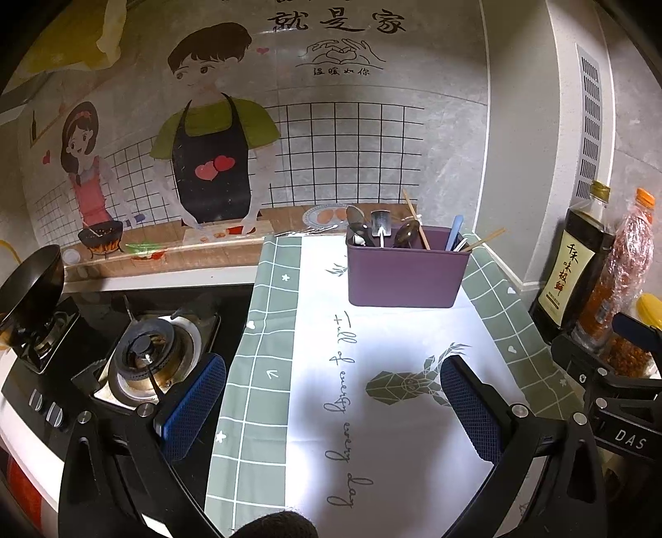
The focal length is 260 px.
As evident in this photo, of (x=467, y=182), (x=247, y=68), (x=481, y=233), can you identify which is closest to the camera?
(x=247, y=68)

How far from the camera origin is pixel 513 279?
1.188 feet

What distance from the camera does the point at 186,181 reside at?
415 mm

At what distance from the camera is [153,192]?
1.370ft

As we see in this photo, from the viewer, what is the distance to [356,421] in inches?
9.68

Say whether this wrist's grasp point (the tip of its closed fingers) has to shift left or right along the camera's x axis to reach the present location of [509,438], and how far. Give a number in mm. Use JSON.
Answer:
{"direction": "right", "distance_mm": 54}

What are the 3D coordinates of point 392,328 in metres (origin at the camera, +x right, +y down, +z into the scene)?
(0.088, 0.071, 0.361)

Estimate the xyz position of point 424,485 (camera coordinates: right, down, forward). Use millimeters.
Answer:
(91, 201, 176)

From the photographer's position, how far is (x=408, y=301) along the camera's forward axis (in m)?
0.387

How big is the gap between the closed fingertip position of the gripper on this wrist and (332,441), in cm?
16.5

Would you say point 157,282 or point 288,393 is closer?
point 288,393

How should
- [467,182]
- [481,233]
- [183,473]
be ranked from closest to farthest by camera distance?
1. [183,473]
2. [467,182]
3. [481,233]

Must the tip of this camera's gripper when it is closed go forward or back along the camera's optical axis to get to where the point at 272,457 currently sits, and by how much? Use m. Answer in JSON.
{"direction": "forward", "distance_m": 0.079}

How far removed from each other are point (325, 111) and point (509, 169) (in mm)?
340

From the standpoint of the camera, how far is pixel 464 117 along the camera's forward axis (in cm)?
36.2

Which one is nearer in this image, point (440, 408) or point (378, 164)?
point (440, 408)

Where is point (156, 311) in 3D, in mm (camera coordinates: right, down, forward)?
(-320, 57, 380)

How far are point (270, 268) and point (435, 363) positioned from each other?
0.308 metres

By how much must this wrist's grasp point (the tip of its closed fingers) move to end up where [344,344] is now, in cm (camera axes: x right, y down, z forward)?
(1.7, 5.4, 21.1)

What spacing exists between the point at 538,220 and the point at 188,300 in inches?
24.36

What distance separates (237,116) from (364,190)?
272 mm

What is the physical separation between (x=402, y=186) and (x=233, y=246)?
35.6 cm

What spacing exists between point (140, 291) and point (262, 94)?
47.3 cm

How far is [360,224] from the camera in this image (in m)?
0.410

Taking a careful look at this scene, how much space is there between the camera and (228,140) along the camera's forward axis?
37.9 centimetres

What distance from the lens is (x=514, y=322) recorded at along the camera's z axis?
0.332 m

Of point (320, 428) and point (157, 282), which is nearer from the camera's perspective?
point (320, 428)
